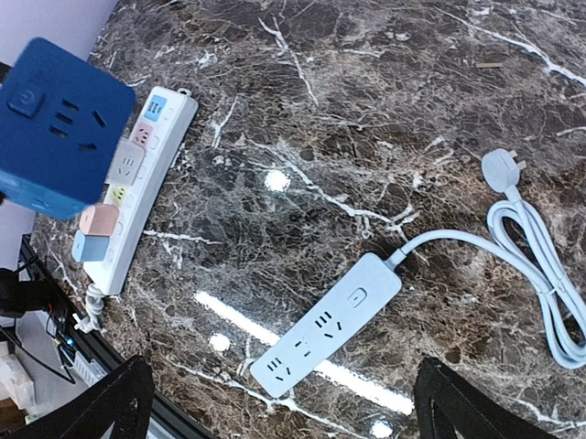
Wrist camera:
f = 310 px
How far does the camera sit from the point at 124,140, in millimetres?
around 349 millimetres

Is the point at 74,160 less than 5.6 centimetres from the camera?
no

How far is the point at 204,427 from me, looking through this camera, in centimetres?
around 34 centimetres

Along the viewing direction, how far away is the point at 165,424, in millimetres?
around 369 millimetres

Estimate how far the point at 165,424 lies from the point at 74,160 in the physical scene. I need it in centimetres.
around 43 centimetres

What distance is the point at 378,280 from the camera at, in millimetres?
around 256 millimetres

